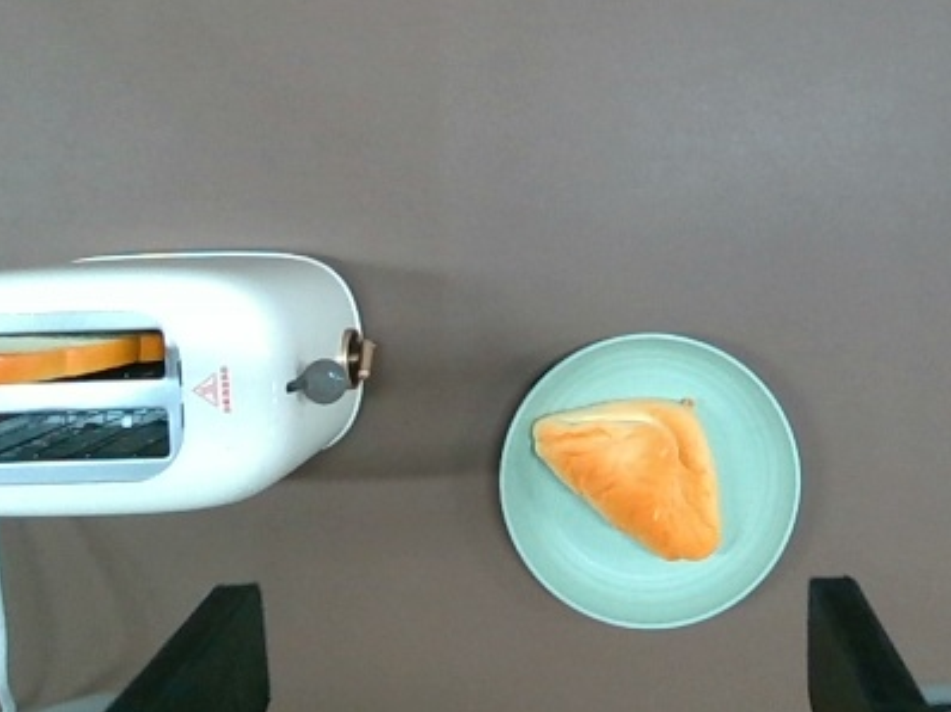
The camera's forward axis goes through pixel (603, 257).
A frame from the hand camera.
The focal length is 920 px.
Query: Give the toaster's coordinates in the camera frame, in m, with axes x forward, y right, z down.
Result: (0.471, -0.186, 0.063)
Query: Give three numbers, x, y, z, in m: the position of the orange pastry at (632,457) relative to the camera, with axes x forward, y right, z down.
Result: (0.593, 0.019, 0.128)
